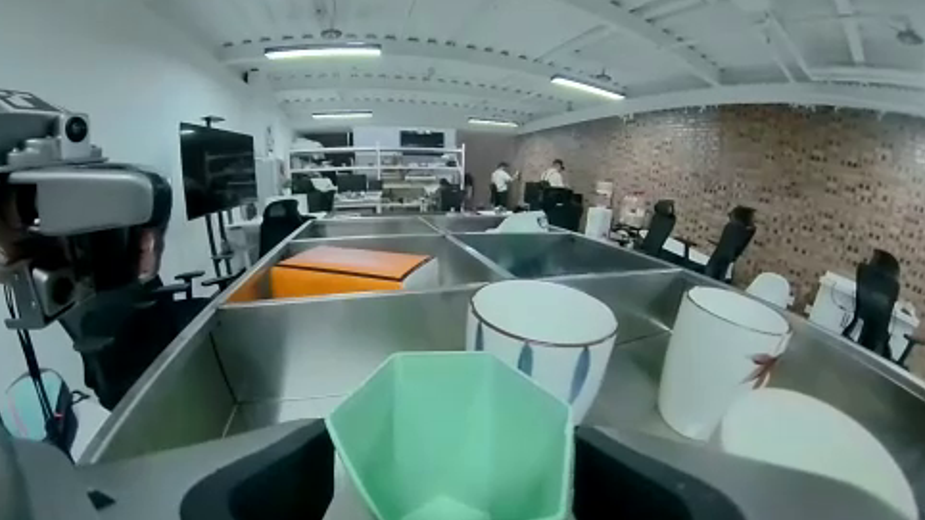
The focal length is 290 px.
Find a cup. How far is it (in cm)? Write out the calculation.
Pixel: (517, 315)
Edge pixels: (482, 290), (603, 372)
Apparent size = √((603 - 482)² + (372 - 290)²) = 146 px
Actual size ≈ 7.7 cm
Depth = focal length · actual size / apparent size = 290 · 7.7 / 146 = 15.3 cm
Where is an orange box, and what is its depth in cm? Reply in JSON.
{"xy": [321, 271], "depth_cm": 26.2}
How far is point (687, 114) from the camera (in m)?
2.859
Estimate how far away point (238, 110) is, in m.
3.129
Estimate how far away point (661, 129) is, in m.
3.289
